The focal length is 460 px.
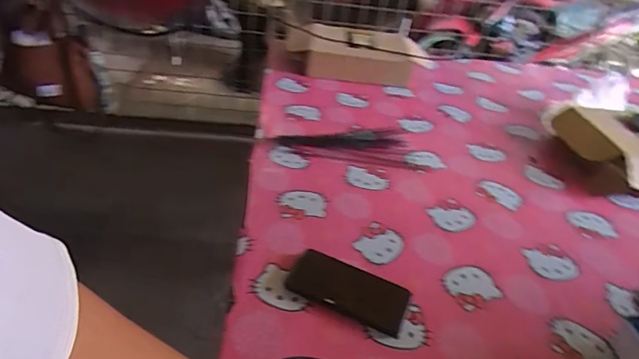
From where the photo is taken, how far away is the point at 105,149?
1.548m

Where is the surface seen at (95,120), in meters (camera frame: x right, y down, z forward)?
(-0.775, -0.203, 1.574)

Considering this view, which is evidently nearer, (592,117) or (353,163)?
(353,163)

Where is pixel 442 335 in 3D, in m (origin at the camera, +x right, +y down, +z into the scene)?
(0.159, 0.202, 0.589)

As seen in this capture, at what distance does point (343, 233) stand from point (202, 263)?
44.36 inches

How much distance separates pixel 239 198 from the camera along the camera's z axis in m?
1.498

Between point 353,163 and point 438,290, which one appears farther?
point 353,163

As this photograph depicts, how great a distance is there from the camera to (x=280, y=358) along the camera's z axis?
536mm

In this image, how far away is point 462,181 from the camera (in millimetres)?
880

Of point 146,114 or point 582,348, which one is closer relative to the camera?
point 582,348

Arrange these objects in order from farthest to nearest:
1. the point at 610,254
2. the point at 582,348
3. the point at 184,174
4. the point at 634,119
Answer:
the point at 184,174, the point at 634,119, the point at 610,254, the point at 582,348

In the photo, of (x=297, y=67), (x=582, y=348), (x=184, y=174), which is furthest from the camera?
(x=184, y=174)

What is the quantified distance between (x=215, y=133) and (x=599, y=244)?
1218 mm

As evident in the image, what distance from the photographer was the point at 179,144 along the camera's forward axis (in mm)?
1543

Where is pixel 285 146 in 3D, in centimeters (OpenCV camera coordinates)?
(-6.7, -6.4, 90.2)

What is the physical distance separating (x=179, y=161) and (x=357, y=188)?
89.1cm

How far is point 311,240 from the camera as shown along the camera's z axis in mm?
691

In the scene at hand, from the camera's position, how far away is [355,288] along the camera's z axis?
24.86 inches

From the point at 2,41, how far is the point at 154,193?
633 mm

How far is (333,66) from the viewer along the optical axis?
118.0 cm

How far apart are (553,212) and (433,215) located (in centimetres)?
23.3

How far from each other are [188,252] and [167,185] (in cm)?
30.4

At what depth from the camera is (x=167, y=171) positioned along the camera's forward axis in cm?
155.0
